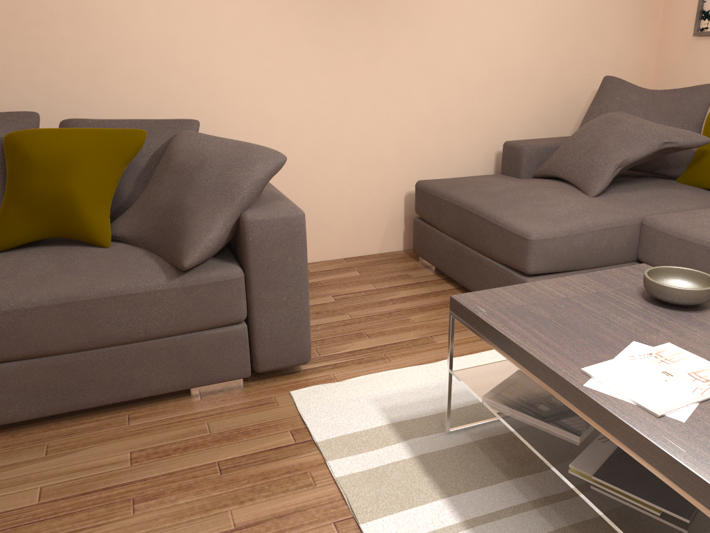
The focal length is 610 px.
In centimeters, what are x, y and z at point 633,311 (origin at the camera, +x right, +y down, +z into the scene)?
(89, 14, 197)

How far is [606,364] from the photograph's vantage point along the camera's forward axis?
164 centimetres

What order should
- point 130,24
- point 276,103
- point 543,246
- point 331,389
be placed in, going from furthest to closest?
point 276,103
point 130,24
point 543,246
point 331,389

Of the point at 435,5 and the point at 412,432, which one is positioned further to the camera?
the point at 435,5

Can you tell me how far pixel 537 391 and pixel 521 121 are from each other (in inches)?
111

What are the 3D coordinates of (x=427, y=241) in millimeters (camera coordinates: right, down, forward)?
(461, -157, 3913)

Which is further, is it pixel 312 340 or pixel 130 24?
pixel 130 24

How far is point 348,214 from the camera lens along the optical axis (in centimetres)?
413

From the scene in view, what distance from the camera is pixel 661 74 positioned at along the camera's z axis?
4.59 metres

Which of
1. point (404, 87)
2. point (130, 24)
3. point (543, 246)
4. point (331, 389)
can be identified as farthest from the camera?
point (404, 87)

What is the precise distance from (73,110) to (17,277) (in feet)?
4.50

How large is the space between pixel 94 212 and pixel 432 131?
2.35m

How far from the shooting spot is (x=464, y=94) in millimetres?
4150

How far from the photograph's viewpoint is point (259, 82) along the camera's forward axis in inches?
144

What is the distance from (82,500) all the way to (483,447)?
137 centimetres

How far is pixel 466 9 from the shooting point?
397 cm

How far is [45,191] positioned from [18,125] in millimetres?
536

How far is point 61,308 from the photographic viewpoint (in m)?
2.24

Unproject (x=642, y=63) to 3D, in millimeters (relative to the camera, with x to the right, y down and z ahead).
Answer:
(2146, -1514, 4591)

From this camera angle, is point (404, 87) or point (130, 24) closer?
point (130, 24)

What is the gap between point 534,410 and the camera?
1.94 m

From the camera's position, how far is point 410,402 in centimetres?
249

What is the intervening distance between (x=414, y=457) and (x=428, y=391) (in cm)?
45
